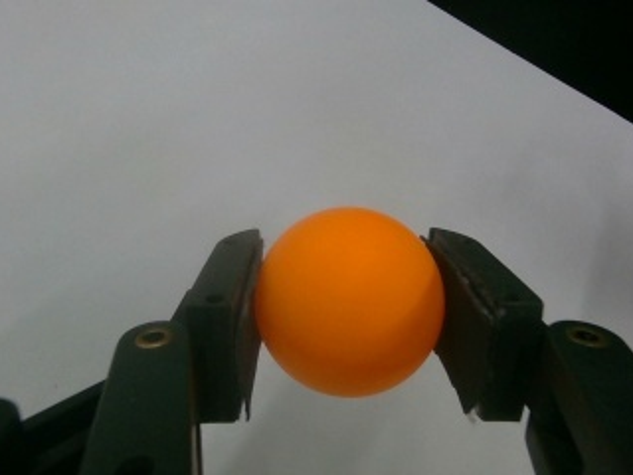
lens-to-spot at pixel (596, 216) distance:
0.288 m
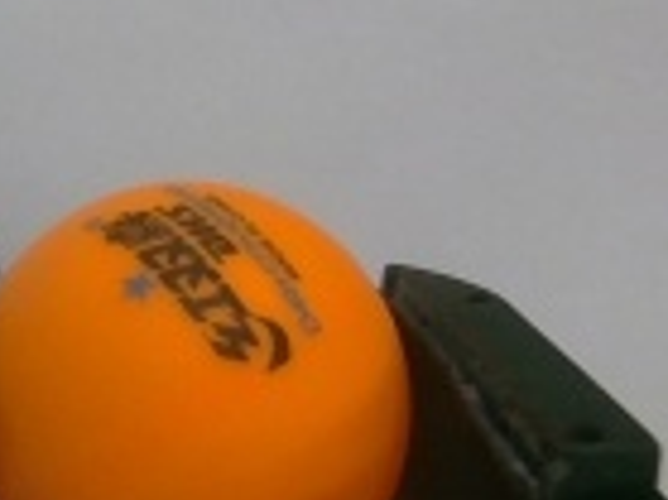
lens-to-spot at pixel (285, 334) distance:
0.072 m
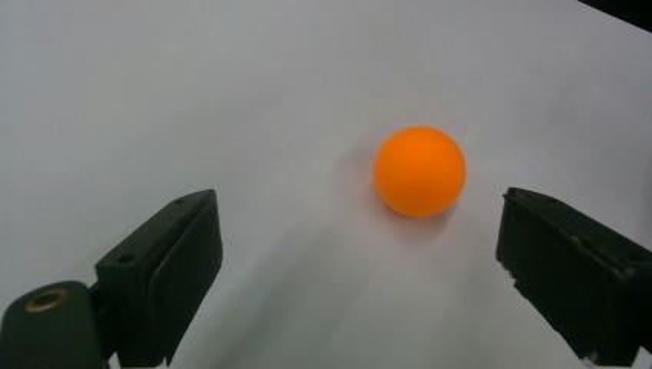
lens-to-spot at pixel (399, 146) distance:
0.137 m
